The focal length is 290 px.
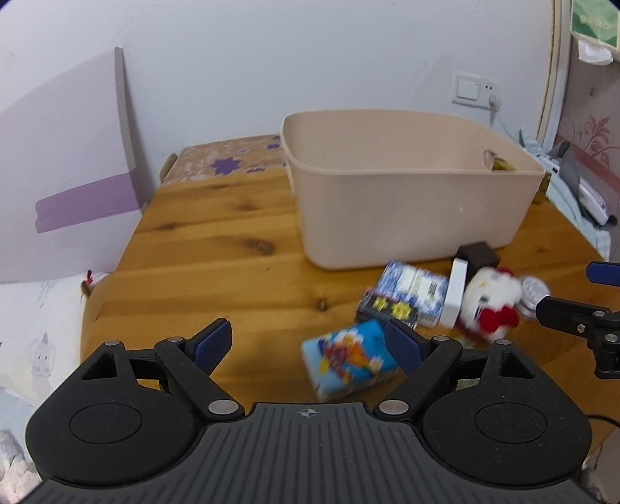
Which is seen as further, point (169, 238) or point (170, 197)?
point (170, 197)

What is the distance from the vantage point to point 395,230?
25.5 centimetres

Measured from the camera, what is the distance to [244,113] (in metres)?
0.593

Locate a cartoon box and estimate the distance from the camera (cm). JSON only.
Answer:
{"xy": [348, 359], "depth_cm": 20.2}

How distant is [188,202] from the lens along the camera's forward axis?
420 millimetres

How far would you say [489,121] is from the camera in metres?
0.661

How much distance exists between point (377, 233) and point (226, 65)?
52.2 centimetres

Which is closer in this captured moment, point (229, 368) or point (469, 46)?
point (229, 368)

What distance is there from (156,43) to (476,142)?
65.7 centimetres

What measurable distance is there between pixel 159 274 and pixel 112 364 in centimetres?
25.2

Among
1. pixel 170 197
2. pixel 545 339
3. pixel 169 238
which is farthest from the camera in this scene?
pixel 170 197

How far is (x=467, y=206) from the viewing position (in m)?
0.241

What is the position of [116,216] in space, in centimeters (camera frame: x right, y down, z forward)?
(-45.4, -8.9, 57.0)

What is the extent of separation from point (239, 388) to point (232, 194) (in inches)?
12.00

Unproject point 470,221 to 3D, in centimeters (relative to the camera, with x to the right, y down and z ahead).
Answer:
(16.3, -3.3, 25.8)

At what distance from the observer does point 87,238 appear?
581 mm

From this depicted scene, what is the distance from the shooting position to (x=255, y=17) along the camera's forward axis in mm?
447

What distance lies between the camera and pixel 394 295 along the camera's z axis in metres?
0.247

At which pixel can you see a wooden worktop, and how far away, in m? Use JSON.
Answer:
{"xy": [216, 232], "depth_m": 0.359}
